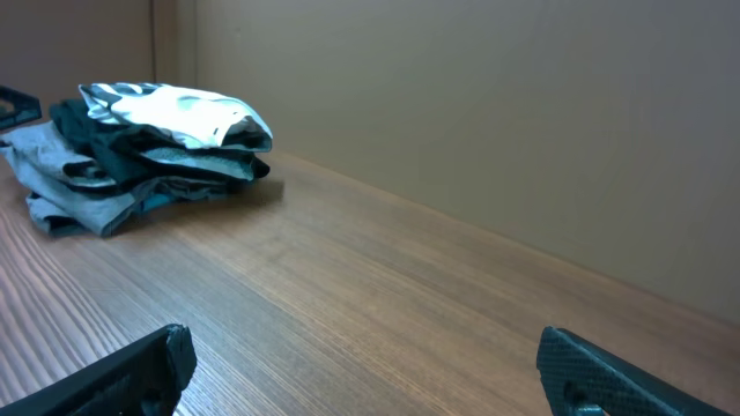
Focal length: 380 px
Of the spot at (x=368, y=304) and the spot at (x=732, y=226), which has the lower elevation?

spot at (x=368, y=304)

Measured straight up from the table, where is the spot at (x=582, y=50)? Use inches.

11.5

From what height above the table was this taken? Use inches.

10.4

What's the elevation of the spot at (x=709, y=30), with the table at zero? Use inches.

13.0

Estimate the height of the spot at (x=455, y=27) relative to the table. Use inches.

11.8

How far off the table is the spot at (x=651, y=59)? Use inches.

11.6

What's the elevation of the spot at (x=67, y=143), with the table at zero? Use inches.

3.2

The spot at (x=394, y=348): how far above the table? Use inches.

0.0

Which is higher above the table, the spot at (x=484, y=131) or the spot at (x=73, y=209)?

spot at (x=484, y=131)

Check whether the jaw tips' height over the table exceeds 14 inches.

No.

